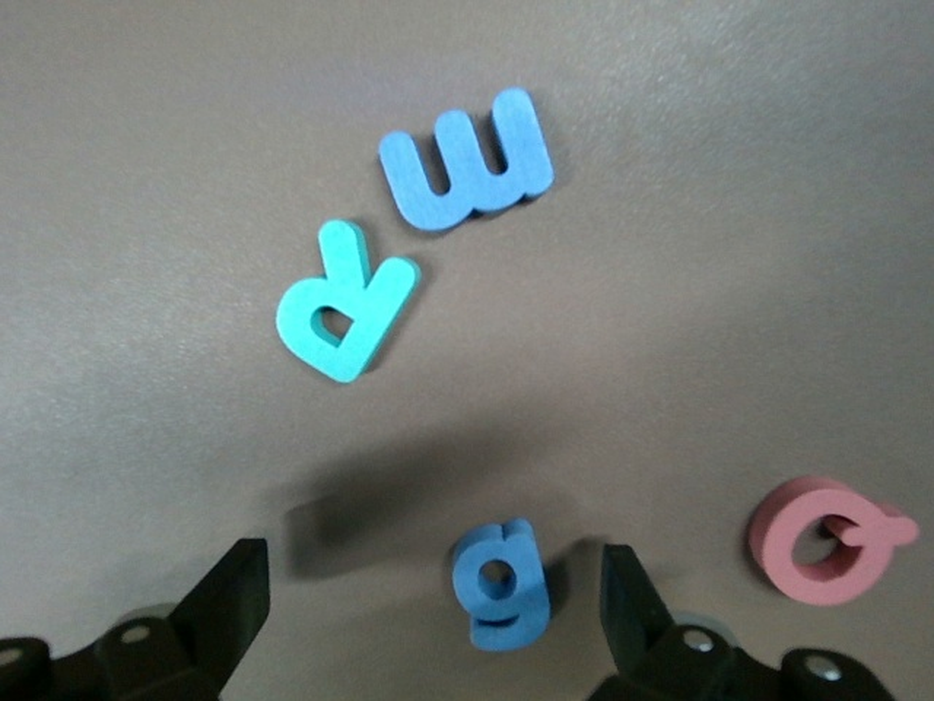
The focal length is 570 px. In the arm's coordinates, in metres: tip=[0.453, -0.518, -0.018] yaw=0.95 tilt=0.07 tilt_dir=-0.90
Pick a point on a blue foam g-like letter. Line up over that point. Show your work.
Blue foam g-like letter: pixel (511, 609)
Where the gripper would land: (435, 570)
Gap right in the image ≈ 0.020 m
Gap up in the image ≈ -0.003 m
Image right, in the arm's axes = (cos(yaw), sin(yaw)) = (cos(0.95), sin(0.95)) = (0.582, 0.813)
Image up, in the arm's axes = (-sin(yaw), cos(yaw)) = (-0.813, 0.582)
Move = gap right * image right + gap up * image up = 0.020 * (0.582, 0.813) + (-0.003) * (-0.813, 0.582) = (0.014, 0.015) m
Goal = tip + move = (0.453, -0.518) + (0.014, 0.015) = (0.467, -0.503) m
Length of the move = sqrt(0.014^2 + 0.015^2) = 0.021 m
Lined up before the move (within 0.02 m)? 0.021 >= 0.02, so no
